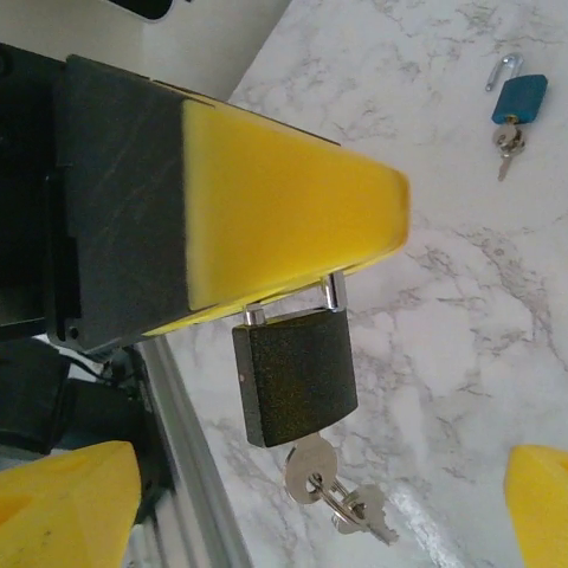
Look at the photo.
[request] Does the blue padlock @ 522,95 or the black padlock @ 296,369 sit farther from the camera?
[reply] blue padlock
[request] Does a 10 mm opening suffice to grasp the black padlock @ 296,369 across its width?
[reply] No.
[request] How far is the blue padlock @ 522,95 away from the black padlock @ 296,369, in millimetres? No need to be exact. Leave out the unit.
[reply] 230
